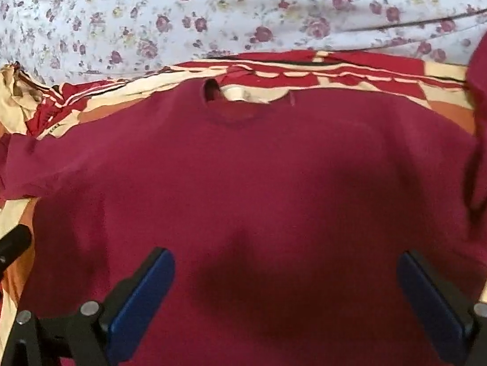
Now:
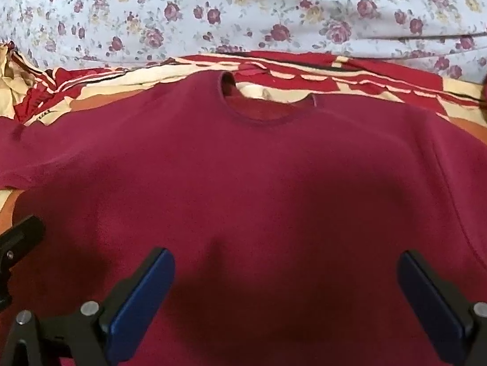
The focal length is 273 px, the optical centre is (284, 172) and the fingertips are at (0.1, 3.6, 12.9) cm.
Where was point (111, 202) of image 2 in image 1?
[114, 205]
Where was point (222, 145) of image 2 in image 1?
[203, 145]
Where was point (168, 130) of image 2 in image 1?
[159, 135]
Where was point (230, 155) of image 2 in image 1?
[210, 153]
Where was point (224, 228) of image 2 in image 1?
[218, 226]
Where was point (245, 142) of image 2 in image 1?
[223, 141]
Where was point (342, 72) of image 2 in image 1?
[323, 66]
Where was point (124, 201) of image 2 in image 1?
[124, 200]
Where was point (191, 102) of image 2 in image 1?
[177, 108]
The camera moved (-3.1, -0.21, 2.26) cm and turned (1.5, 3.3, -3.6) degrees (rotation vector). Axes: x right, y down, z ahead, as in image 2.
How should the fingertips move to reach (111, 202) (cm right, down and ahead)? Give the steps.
Match in image 1: (114, 205)
Lens distortion: too large to triangulate
Depth by eye ~ 15.4 cm
Right of the camera ~ -11.5 cm
Down from the camera ~ 2.0 cm
From the fingertips = (right, down, depth) - fingertips = (-11.5, 2.0, 15.4) - (0.1, 3.6, 12.9) = (-11.6, -1.6, 2.5) cm
Between the fingers? no
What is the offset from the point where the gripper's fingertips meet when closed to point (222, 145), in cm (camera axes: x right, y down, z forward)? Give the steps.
Match in image 1: (203, 145)
Lens distortion: small
Without the rotation = (203, 145) rotated by (-1.5, -3.3, 3.6) degrees = (187, 146)
Disparity in x = 187 - 222 = -35 px
Pixels from centre = 187 - 284 = -97 px
Depth = (focal length * move right - pixels from centre * move ahead) / disparity = (273 * (-3.1) - (-97) * 2.26) / (-35) = (-846.3 - (-219.22)) / (-35) = -627.08 / (-35) = 17.9 cm
Right of the camera = (x - centre x) * depth / focal length = (222 - 284) * 17.9 / 273 = -4.1 cm
Down from the camera = (y - centre y) * depth / focal length = (145 - 172) * 17.9 / 273 = -1.8 cm
From the fingertips = (right, down, depth) - fingertips = (-4.1, -1.8, 17.9) - (0.1, 3.6, 12.9) = (-4.2, -5.4, 5.0) cm
Between the fingers? no
